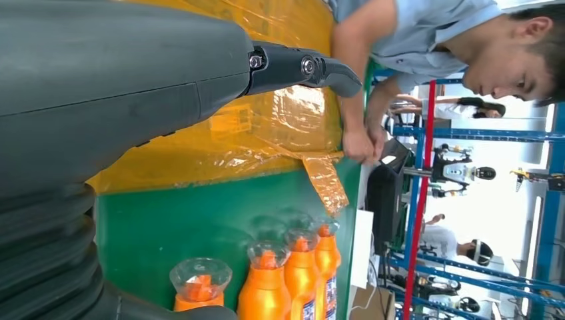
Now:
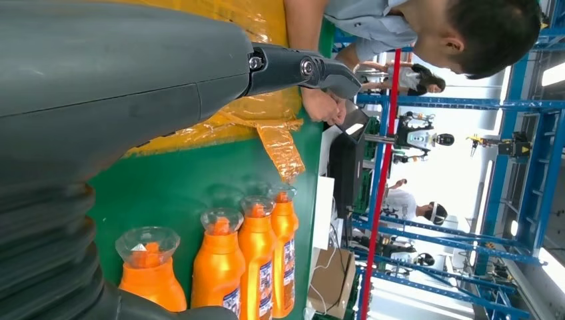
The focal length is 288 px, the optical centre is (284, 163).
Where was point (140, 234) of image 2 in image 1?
[193, 265]
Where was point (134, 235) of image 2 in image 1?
[188, 266]
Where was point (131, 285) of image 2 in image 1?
hidden
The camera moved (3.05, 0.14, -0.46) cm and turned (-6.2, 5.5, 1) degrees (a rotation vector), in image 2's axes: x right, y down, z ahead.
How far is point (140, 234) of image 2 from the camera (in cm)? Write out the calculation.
Match in image 1: (193, 265)
Lens distortion: small
Corrected for the turn = (193, 265) rotated by (6.2, -5.5, -1) degrees = (167, 236)
Parallax in x = 167 - 140 = 27 px
Pixels from centre = 167 - 284 = -117 px
Depth = (focal length × move right - pixels from centre × move ahead) / parallax = (288 × 3.05 - (-117) × (-0.46)) / 27 = (878.4 - 53.82) / 27 = 824.58 / 27 = 30.5 cm
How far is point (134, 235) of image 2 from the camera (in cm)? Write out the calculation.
Match in image 1: (188, 266)
Lens distortion: small
Corrected for the turn = (188, 266) rotated by (6.2, -5.5, -1) degrees = (162, 237)
Parallax in x = 162 - 134 = 28 px
Pixels from centre = 162 - 284 = -122 px
Depth = (focal length × move right - pixels from centre × move ahead) / parallax = (288 × 3.05 - (-122) × (-0.46)) / 28 = (878.4 - 56.12) / 28 = 822.28 / 28 = 29.4 cm
